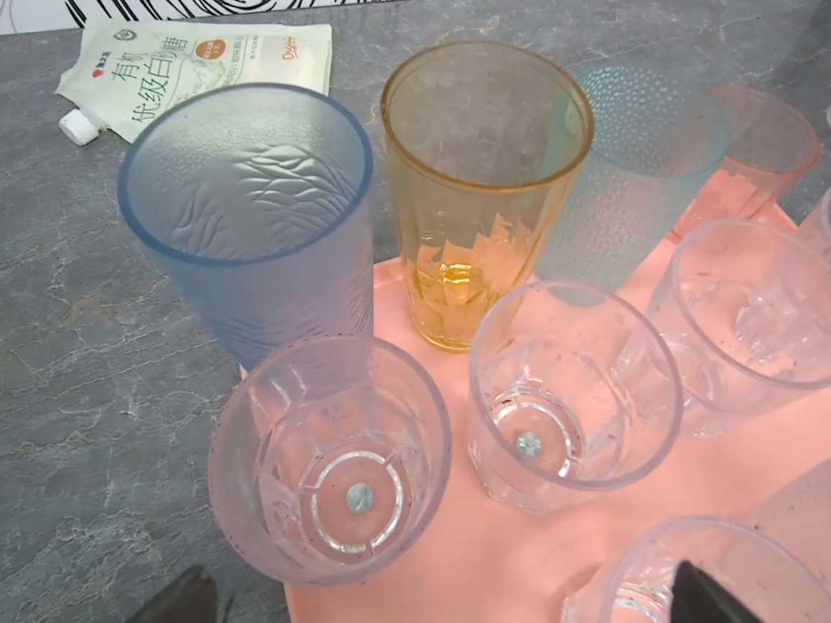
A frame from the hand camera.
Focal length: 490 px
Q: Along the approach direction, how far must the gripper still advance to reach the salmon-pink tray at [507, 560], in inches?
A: The salmon-pink tray at [507, 560]: 4.0in.
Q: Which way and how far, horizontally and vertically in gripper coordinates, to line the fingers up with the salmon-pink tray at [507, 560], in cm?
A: You'd move 3.3cm right and 12.3cm down.
